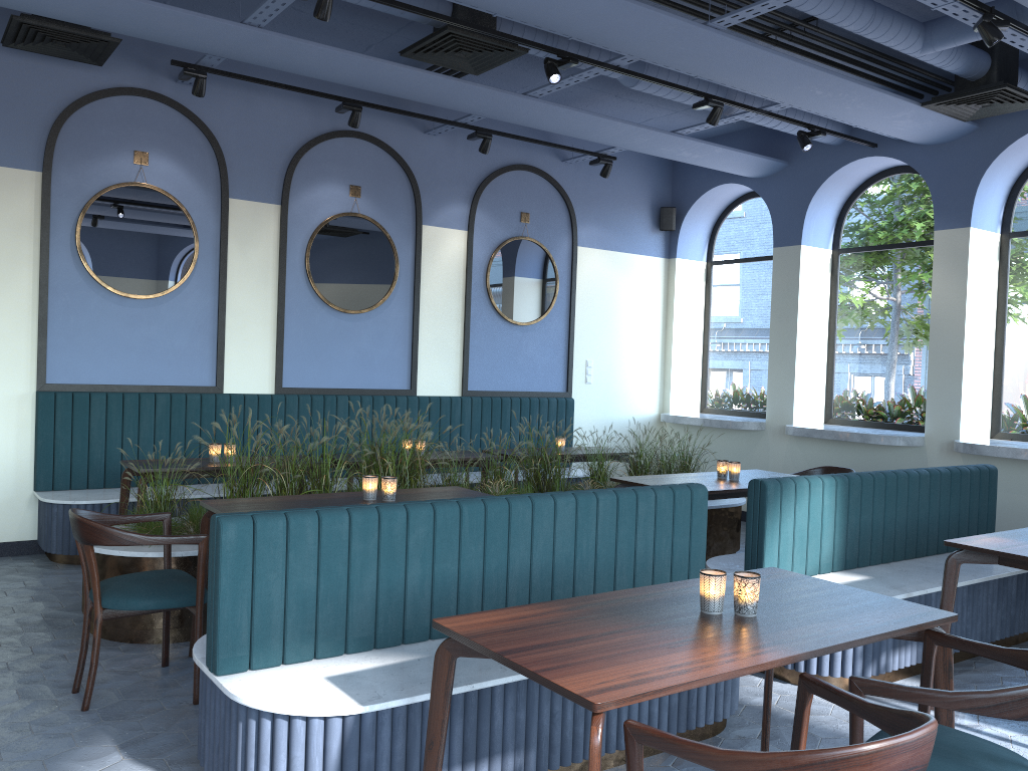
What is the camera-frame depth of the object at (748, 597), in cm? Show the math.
Opposite edges: (747, 571), (744, 617)
True size across the view: about 13.4 cm
Size in the image = sqrt((747 - 744)^2 + (617 - 571)^2) = 46 px
Focal length: about 890 px
Distance from the camera = focal length * true size / size in the image = 890 * 13.4 / 46 = 259.3 cm
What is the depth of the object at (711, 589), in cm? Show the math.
Opposite edges: (712, 569), (712, 614)
True size across the view: about 13.5 cm
Size in the image = 614 - 569 = 45 px
Distance from the camera = focal length * true size / size in the image = 890 * 13.5 / 45 = 267.0 cm
